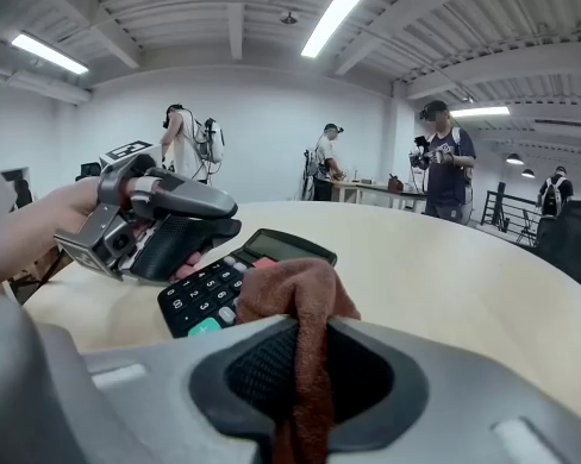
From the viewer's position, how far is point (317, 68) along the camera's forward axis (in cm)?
248.7

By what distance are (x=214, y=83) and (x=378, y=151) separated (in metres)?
3.280

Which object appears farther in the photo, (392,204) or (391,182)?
(392,204)

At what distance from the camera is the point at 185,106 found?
237.4cm

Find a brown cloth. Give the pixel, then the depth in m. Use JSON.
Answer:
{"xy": [297, 302], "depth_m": 0.098}

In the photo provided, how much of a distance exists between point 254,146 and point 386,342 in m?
3.182

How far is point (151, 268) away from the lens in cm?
17.1

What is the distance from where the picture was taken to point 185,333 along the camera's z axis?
0.117 meters

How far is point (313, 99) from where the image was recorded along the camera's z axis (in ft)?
8.887

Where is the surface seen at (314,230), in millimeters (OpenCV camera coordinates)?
(56, -4, 408)

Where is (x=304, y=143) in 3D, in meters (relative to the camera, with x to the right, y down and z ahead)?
(0.217, -1.561, 2.953)

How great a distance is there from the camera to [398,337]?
0.076 m

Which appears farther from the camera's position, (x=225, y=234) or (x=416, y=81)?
(x=416, y=81)

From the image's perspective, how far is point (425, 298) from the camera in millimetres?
180

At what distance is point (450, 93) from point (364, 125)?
7.182 ft

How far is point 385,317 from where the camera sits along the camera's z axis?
160 mm

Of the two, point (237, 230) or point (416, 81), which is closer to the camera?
point (237, 230)

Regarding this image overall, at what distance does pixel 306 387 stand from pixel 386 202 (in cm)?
394.6
